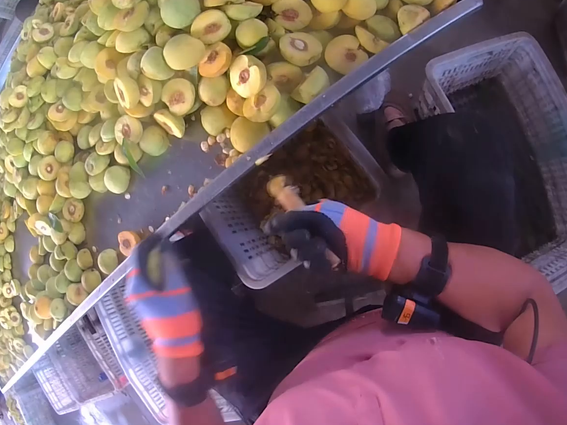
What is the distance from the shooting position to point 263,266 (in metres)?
0.715

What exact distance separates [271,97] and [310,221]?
7.33 inches

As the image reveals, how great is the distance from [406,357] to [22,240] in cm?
111.6

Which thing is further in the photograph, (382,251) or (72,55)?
(72,55)

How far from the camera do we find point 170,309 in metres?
0.289

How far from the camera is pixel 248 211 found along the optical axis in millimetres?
844

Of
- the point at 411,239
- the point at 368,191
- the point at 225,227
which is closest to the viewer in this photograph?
the point at 411,239

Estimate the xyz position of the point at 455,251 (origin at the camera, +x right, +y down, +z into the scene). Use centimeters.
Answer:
(19.7, 3.7, 29.9)

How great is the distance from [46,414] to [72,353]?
4.868 feet

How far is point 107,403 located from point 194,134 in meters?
1.563

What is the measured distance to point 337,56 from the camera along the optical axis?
38.5 centimetres

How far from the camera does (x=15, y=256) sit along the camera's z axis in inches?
29.76

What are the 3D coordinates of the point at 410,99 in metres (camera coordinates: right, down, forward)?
(0.380, -0.334, 0.785)

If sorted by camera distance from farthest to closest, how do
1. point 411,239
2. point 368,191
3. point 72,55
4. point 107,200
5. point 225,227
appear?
point 368,191, point 225,227, point 107,200, point 72,55, point 411,239

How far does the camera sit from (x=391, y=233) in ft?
1.024

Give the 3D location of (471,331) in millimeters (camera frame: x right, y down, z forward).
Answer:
(250, 139, 309)

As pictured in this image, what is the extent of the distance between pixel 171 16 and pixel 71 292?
2.071 ft

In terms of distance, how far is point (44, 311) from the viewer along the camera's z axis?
581 millimetres

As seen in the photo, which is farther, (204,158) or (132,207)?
(132,207)

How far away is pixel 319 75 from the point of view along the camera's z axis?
394 millimetres

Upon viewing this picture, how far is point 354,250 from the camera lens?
1.063 feet

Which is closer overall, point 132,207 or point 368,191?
point 132,207

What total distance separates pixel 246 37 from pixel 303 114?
138 millimetres
